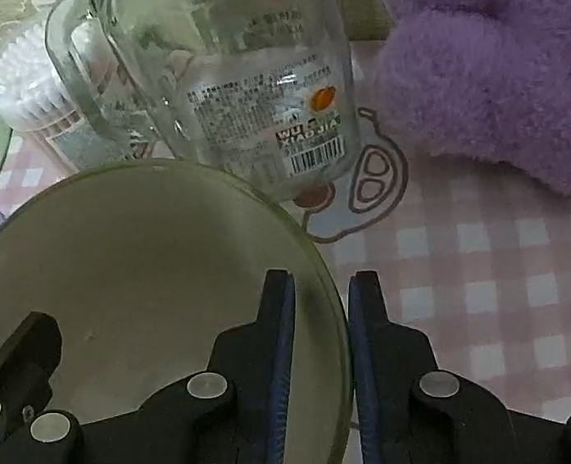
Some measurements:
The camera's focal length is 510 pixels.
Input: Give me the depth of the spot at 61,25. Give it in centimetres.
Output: The spot at 61,25 sits about 15.0 centimetres away.
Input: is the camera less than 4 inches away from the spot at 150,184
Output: No.
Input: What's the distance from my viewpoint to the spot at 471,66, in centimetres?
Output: Approximately 16.3 centimetres.
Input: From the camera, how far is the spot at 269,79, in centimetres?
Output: Around 14.8 centimetres.
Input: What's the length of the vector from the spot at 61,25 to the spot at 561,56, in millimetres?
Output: That's roughly 173 millimetres.
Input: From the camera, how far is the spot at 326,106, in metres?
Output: It's roughly 0.165 metres from the lens.
